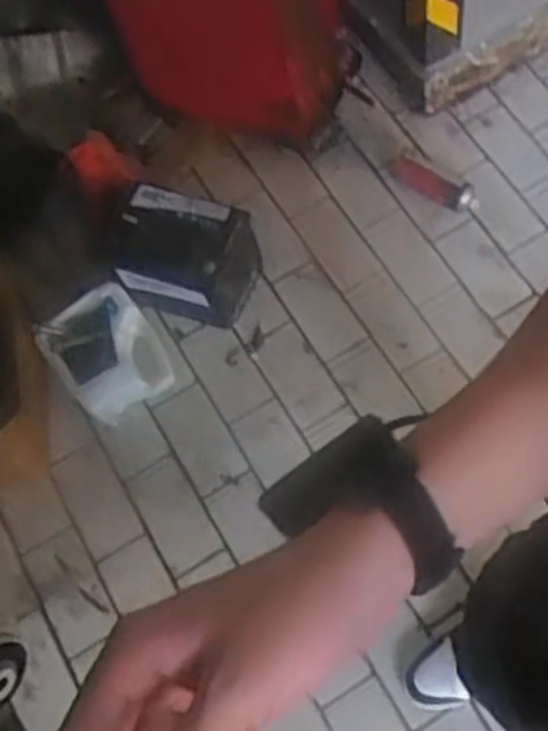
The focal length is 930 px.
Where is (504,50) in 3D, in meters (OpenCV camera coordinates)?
(0.477, -0.657, 1.874)

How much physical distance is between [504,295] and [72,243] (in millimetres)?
861

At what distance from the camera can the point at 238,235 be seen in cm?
166.1

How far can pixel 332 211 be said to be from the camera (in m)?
1.868

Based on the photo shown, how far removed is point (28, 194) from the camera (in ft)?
6.006

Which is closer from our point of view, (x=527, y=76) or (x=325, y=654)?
(x=325, y=654)

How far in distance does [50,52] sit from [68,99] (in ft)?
0.294

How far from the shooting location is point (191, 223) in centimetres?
164.0

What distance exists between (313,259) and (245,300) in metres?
0.163

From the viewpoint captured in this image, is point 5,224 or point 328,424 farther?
point 5,224

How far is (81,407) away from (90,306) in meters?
0.185

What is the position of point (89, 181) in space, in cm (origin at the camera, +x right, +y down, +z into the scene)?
(-34.0, -34.5, 177.5)

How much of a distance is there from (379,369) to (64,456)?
0.580 metres

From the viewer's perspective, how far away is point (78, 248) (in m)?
1.912

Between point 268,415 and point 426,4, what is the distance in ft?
2.632

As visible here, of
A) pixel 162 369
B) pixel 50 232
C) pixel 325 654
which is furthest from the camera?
pixel 50 232

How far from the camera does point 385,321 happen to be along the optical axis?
175.6cm

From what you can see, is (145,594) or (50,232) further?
(50,232)

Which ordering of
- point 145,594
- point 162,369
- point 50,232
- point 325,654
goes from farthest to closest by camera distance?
1. point 50,232
2. point 162,369
3. point 145,594
4. point 325,654

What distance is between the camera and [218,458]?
1.701 meters

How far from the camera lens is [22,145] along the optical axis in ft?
5.761

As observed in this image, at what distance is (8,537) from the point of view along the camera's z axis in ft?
5.573

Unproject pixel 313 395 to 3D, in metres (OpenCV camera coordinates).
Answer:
(0.075, 0.054, 1.712)
